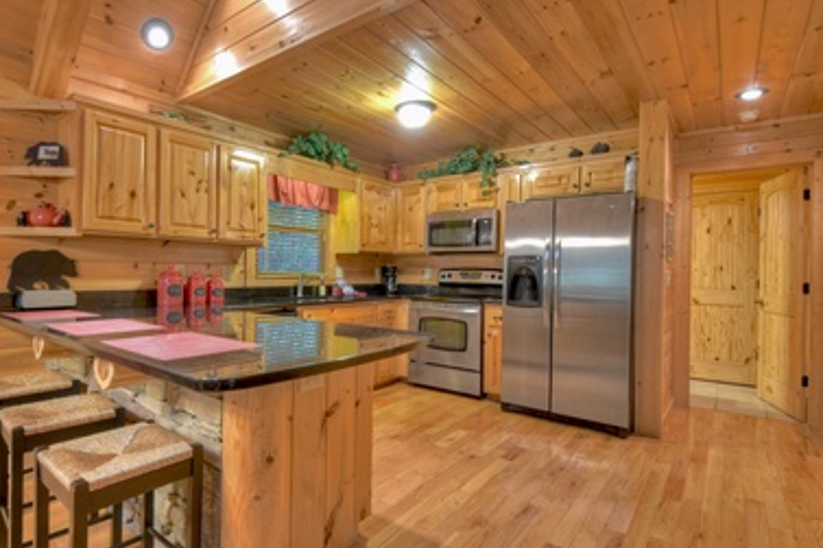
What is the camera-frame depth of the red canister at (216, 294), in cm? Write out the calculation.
Edges: (215, 275), (216, 312)
Real size parallel to the image plane ≈ 27.7 cm
Size in the image = √((216 - 215)² + (312 - 275)²) = 37 px
Focal length ≈ 460 px
Depth = focal length · real size / size in the image = 460 · 27.7 / 37 = 344.4 cm
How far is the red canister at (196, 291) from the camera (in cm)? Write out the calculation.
Edges: (196, 272), (196, 309)
Real size parallel to the image plane ≈ 26.9 cm
Size in the image = 309 - 272 = 37 px
Depth = focal length · real size / size in the image = 460 · 26.9 / 37 = 334.4 cm
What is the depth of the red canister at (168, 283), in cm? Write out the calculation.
Edges: (170, 265), (170, 303)
Real size parallel to the image plane ≈ 26.3 cm
Size in the image = 303 - 265 = 38 px
Depth = focal length · real size / size in the image = 460 · 26.3 / 38 = 318.4 cm
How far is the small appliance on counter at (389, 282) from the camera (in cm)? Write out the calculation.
Edges: (388, 264), (387, 296)
Real size parallel to the image plane ≈ 37.7 cm
Size in the image = √((388 - 387)² + (296 - 264)²) = 32 px
Depth = focal length · real size / size in the image = 460 · 37.7 / 32 = 541.9 cm
